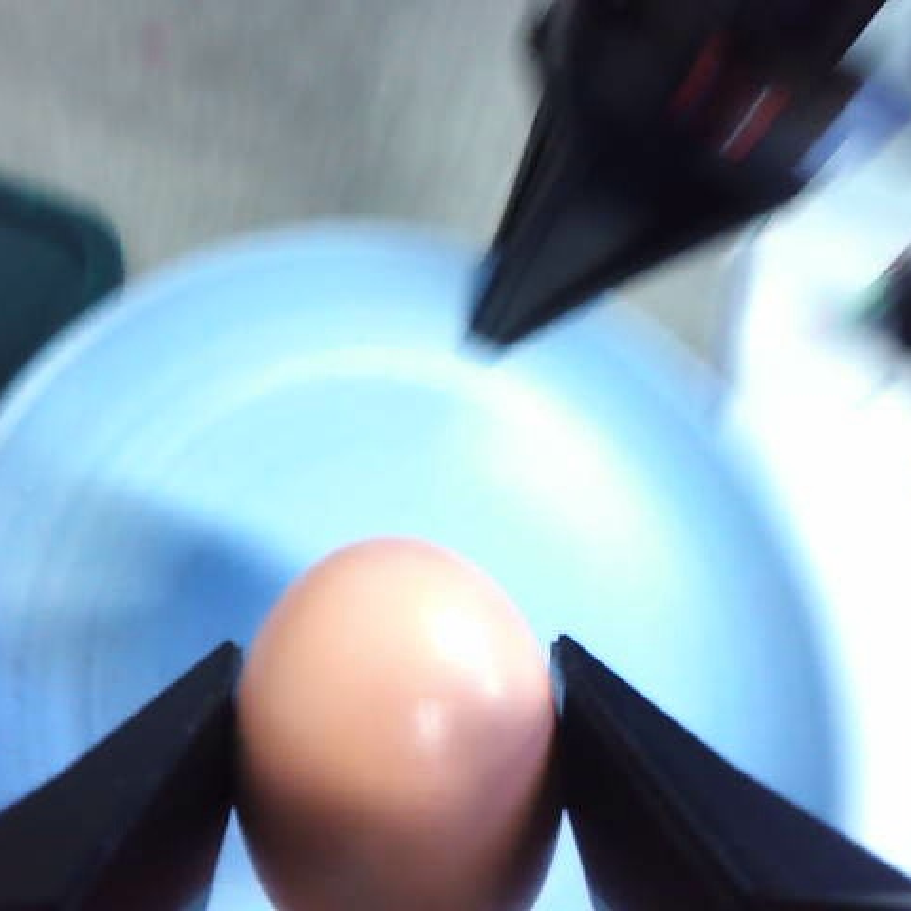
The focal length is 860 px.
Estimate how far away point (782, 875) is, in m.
0.070
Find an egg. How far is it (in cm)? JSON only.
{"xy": [395, 693], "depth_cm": 9.5}
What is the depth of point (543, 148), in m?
0.209
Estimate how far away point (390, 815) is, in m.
0.091
